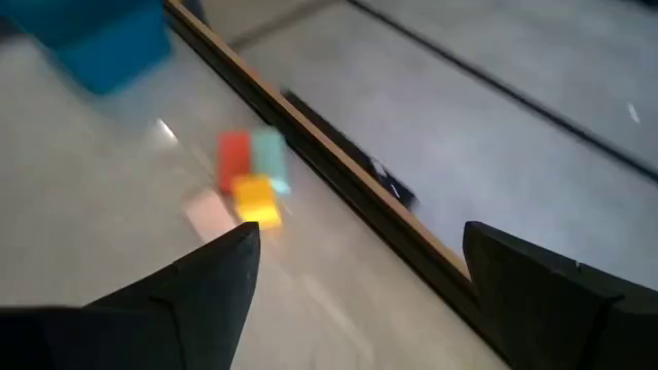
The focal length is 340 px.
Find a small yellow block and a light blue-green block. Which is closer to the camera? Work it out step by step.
Small yellow block: pixel (252, 186), depth: about 27.8 cm
Light blue-green block: pixel (268, 143), depth: about 32.0 cm
Compare the depths: 27.8 < 32.0
Closer: small yellow block
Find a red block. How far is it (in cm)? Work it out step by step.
Position in the image: (233, 150)
Edges: (217, 161), (250, 161)
Apparent size = 250 - 217 = 33 px
Real size: about 3.1 cm
Depth = focal length * real size / apparent size = 340 * 3.1 / 33 = 31.9 cm
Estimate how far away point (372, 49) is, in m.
1.72
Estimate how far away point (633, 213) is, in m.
1.20
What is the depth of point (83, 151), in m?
0.34
